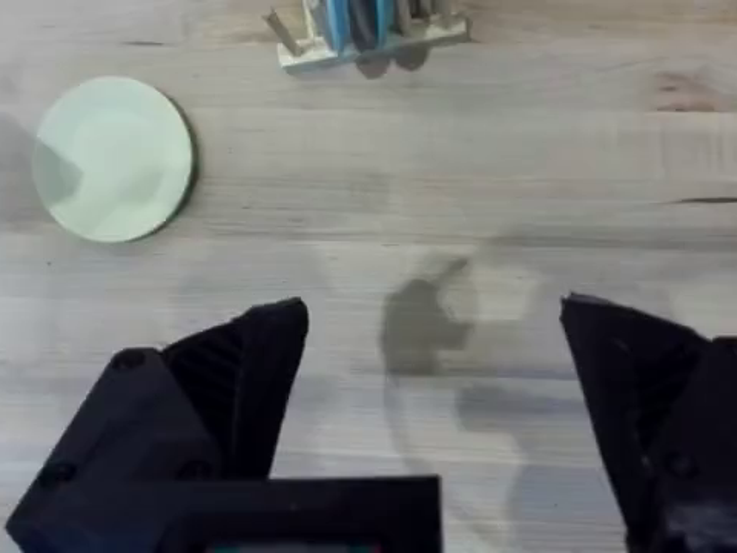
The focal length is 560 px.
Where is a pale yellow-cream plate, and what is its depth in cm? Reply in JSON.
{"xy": [111, 162], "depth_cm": 39.4}
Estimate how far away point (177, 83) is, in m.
0.394
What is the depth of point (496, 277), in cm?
37.7
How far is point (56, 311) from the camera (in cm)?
39.9
